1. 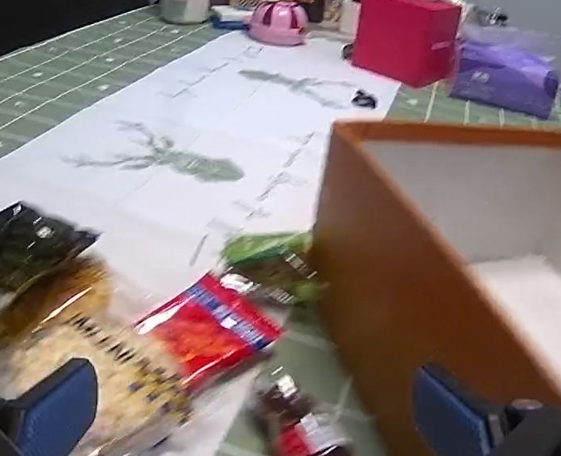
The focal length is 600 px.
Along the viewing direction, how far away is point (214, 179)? Roughly 51.2 cm from the viewpoint.
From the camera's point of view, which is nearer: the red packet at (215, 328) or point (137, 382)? Point (137, 382) is the nearer one.
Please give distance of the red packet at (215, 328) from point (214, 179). Roughly 20.9 cm in a straight line.
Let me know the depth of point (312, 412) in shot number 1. About 30.7 cm from the camera.
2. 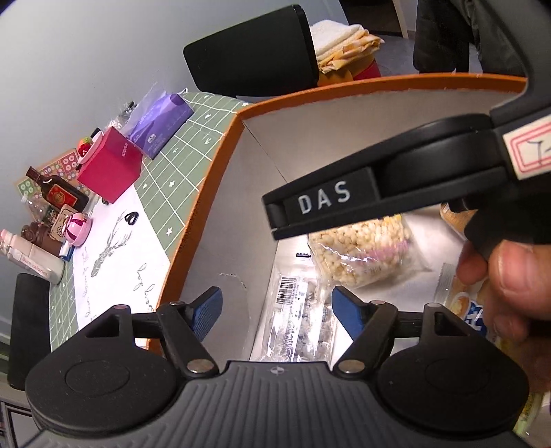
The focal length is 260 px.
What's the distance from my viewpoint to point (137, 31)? Roughly 53.2 cm.
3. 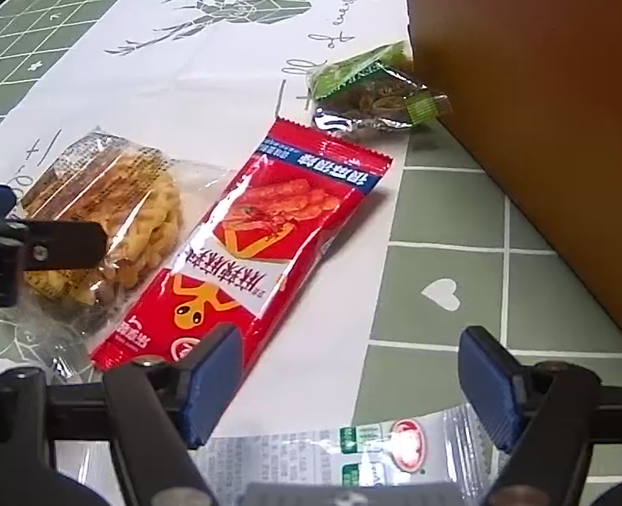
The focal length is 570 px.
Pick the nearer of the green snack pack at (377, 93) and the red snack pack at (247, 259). Pretty sure it's the red snack pack.
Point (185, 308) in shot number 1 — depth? Maybe 33.9 cm.
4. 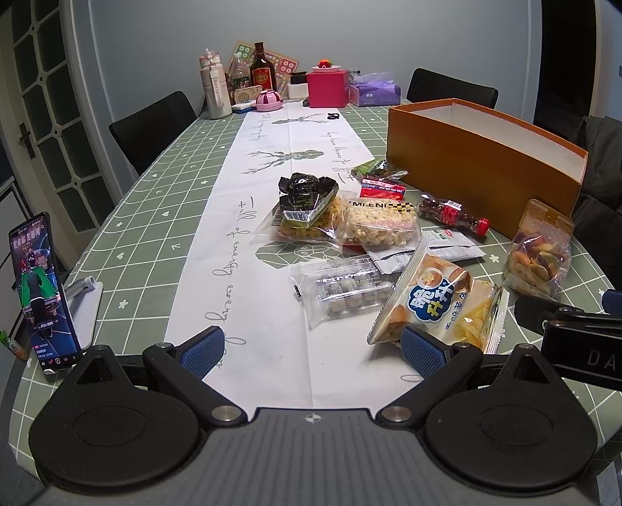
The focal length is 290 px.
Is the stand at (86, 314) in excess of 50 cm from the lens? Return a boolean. False
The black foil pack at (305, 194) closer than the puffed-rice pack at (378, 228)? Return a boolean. False
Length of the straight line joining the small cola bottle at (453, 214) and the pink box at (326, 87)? Somewhere around 68.4 cm.
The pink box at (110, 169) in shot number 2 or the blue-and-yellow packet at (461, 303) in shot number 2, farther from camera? The pink box lies farther out.
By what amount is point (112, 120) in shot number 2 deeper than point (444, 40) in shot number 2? Estimated 26.2 cm.
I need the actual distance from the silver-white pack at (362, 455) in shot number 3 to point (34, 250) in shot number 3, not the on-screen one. Approximately 13.4 cm.
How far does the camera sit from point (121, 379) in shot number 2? Looks like 4.7 cm.
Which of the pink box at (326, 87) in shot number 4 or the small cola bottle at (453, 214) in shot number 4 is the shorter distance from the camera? I'd say the small cola bottle.
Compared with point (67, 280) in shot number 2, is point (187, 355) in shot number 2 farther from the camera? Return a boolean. False
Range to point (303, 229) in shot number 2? Close to 8.7 cm.
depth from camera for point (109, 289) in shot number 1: That's 36.8 cm.
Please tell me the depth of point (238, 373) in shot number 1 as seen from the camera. About 32.4 cm.
